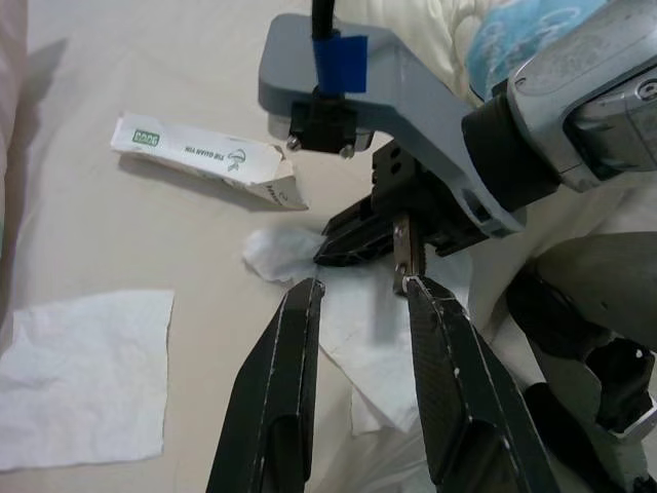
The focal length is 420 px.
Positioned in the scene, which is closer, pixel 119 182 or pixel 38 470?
pixel 38 470

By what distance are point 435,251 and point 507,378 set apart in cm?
15.6

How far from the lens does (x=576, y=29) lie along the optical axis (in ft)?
0.524

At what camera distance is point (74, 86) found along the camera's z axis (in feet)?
1.377

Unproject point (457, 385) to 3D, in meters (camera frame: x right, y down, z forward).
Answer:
(0.021, 0.023, 0.071)

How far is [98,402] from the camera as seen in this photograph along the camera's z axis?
0.236m

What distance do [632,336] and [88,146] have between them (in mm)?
458

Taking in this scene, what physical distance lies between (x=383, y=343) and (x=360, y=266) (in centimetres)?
4.8

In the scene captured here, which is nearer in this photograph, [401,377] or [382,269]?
[401,377]

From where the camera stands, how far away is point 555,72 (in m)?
0.158

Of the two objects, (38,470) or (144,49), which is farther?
(144,49)

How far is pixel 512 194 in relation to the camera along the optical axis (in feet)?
0.591

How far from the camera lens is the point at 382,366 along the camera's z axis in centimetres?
21.9

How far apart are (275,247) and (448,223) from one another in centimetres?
11.4

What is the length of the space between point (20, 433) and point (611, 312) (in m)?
0.400

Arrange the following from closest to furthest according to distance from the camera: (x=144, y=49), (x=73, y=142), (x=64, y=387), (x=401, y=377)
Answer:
1. (x=401, y=377)
2. (x=64, y=387)
3. (x=73, y=142)
4. (x=144, y=49)

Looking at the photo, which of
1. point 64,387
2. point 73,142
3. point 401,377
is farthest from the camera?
point 73,142

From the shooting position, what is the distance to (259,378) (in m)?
0.073

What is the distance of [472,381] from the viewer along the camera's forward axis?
0.071 m

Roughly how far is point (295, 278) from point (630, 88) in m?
0.181

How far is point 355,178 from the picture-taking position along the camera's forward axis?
0.945 ft

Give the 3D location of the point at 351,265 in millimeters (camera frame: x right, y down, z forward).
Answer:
(11, 11, 251)

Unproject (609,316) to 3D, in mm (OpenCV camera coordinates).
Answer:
(216, 55, 332)
